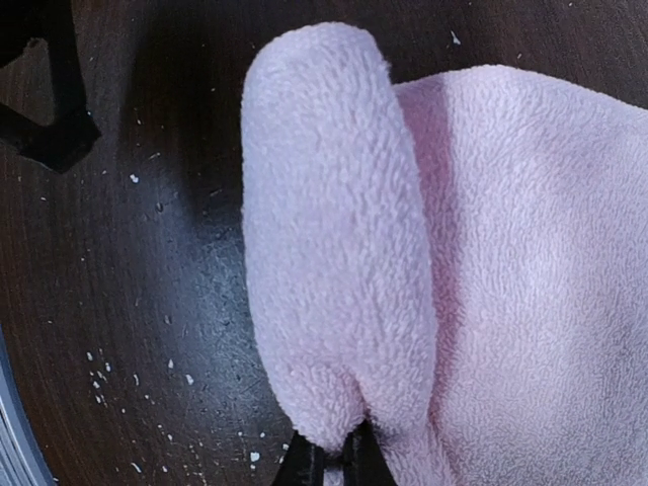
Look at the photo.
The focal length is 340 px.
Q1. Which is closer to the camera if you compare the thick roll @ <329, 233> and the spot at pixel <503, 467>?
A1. thick roll @ <329, 233>

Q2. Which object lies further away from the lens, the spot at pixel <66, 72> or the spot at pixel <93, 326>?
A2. spot at pixel <93, 326>

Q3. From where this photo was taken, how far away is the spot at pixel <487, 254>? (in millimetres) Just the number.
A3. 90

